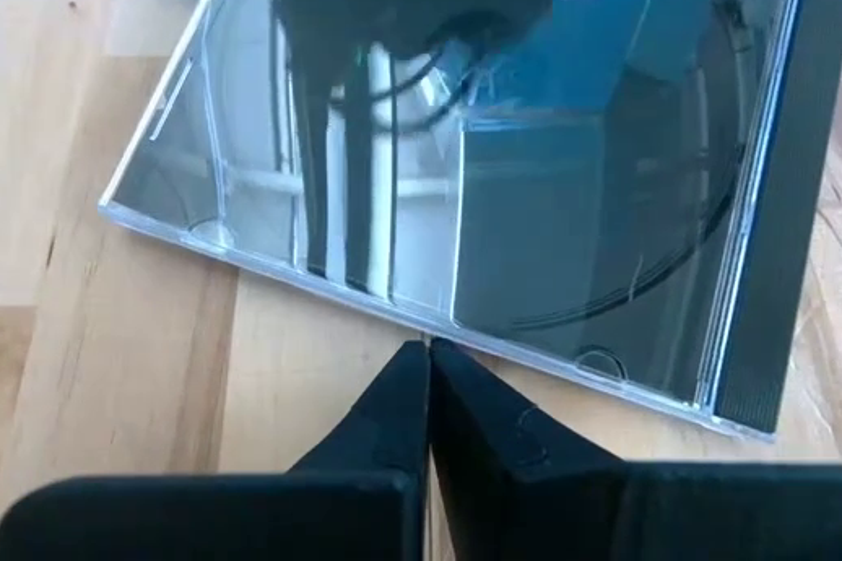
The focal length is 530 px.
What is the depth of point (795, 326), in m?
0.105
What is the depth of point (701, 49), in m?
0.122
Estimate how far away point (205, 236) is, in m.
0.109
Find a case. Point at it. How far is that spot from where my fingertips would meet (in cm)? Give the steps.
Where the fingertips would meet: at (423, 361), depth ≈ 10.9 cm
Case: at (506, 155), depth ≈ 11.4 cm
Ahead = object depth - fingertip depth = 11.4 - 10.9 = 0.5 cm
Right of the fingertips ≈ 1.9 cm
Down from the fingertips ≈ -4.3 cm
Total distance = sqrt(ahead^2 + right^2 + down^2) = sqrt(0.5^2 + 1.9^2 + (-4.3)^2) = 4.7 cm
